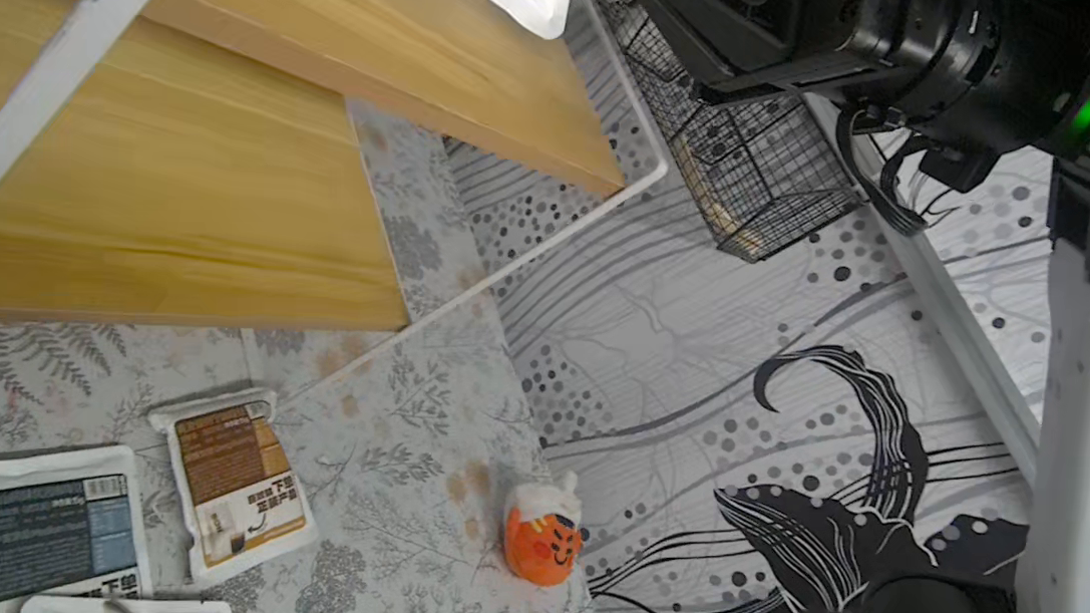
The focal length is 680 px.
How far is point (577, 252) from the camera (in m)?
0.90
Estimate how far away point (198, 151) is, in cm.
38.5
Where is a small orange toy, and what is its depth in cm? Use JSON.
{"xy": [547, 538], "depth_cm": 66.4}
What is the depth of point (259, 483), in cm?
47.9
